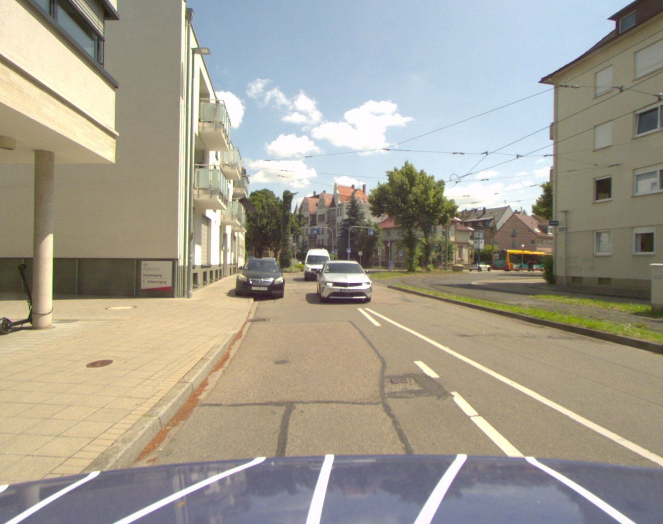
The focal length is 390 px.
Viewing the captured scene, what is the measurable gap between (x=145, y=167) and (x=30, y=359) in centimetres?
934

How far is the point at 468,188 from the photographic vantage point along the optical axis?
24.5 meters

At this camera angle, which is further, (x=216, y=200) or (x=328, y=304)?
(x=216, y=200)

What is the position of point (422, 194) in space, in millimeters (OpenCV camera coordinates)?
(9090, -6793, 39576)

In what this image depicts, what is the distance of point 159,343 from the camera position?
6.99 m

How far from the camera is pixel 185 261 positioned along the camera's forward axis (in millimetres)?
13809

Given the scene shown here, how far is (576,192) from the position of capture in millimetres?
23551

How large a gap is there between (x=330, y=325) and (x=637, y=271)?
18.8 meters

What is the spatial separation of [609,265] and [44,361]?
82.2 feet

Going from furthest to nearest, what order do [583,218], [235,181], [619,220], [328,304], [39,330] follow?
[235,181] > [583,218] > [619,220] > [328,304] > [39,330]

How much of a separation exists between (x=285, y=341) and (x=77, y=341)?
3.71 m

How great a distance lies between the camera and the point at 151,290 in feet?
44.1

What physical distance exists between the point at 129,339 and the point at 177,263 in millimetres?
6413

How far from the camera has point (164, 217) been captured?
43.6 feet

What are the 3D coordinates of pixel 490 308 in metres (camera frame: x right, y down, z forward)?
(4.33, 1.28, 10.78)

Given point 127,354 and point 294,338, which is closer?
point 127,354

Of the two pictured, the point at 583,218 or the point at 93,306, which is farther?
the point at 583,218

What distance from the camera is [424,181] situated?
132 feet

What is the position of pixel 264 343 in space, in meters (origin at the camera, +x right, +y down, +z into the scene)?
(-1.34, 1.61, 7.67)

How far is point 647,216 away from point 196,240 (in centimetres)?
2165

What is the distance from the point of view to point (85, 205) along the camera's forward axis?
14104 mm

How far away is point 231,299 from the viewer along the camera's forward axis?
14.4 meters

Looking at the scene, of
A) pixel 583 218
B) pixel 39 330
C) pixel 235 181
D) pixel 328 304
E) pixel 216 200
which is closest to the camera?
pixel 39 330
